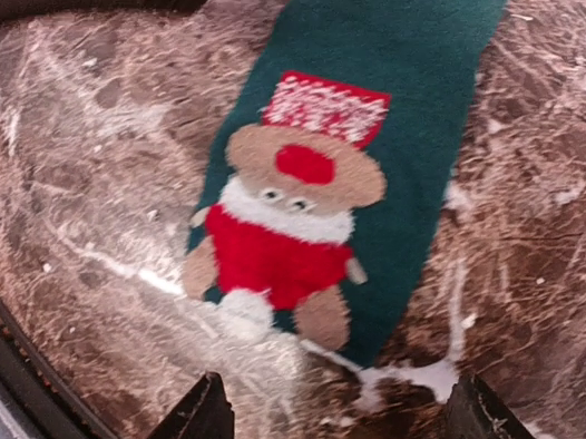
For the fingertips to be even with the sock at [337, 145], the arm must advance 2.8 in.
